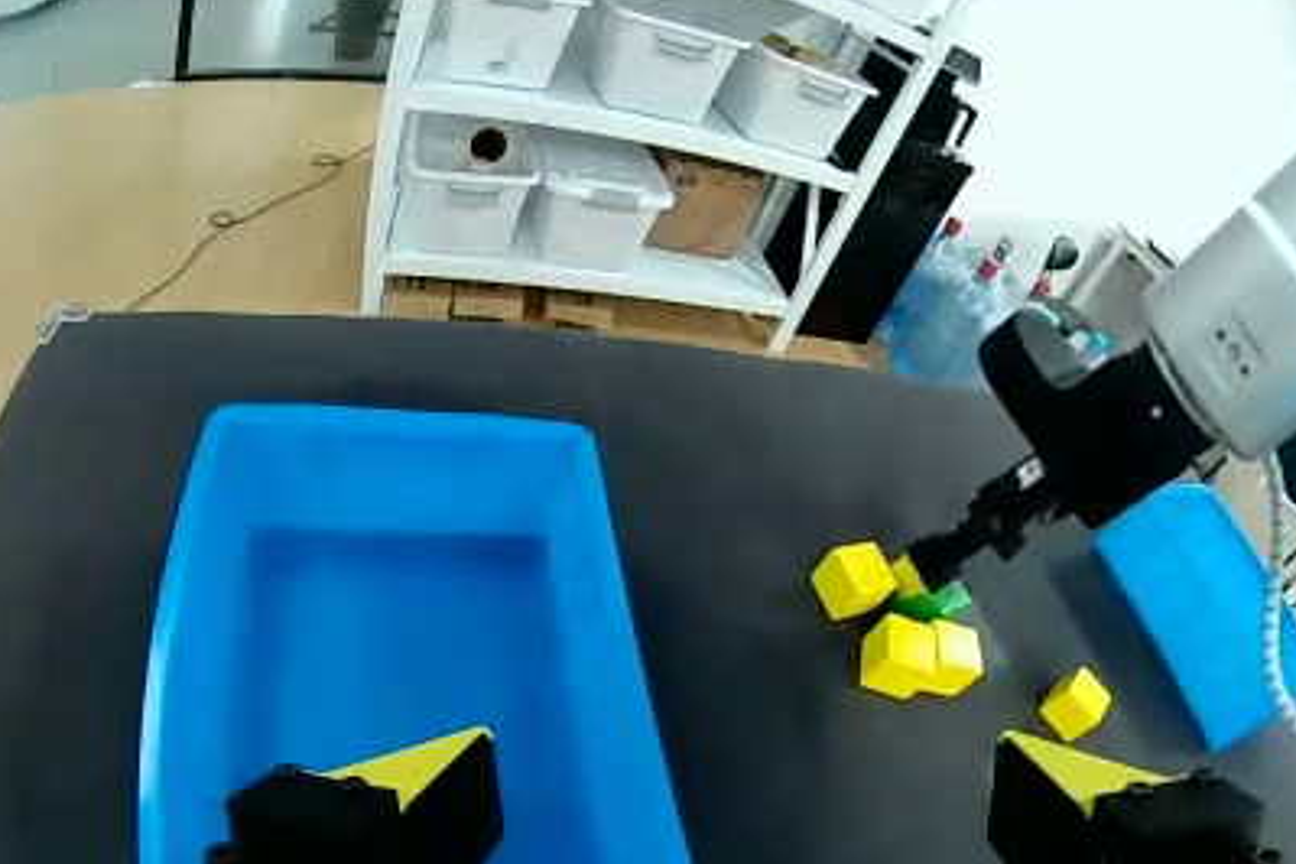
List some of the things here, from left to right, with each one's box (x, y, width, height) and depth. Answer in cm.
- cardboard box: [380, 276, 75, 46], 142.8 cm
- white plastic storage box: [393, 117, 146, 140], 127.0 cm
- cardboard box: [451, 283, 75, 39], 150.2 cm
- white plastic storage box: [533, 133, 143, 137], 139.4 cm
- cardboard box: [542, 289, 75, 42], 161.7 cm
- cardboard box: [643, 149, 124, 111], 164.4 cm
- white plastic storage box: [718, 42, 159, 117], 132.1 cm
- yellow cube: [812, 542, 81, 78], 36.4 cm
- yellow cube: [861, 614, 78, 84], 33.8 cm
- plastic bottle: [877, 214, 88, 130], 191.1 cm
- yellow cube: [929, 620, 55, 78], 35.2 cm
- yellow cube: [1039, 666, 72, 75], 36.8 cm

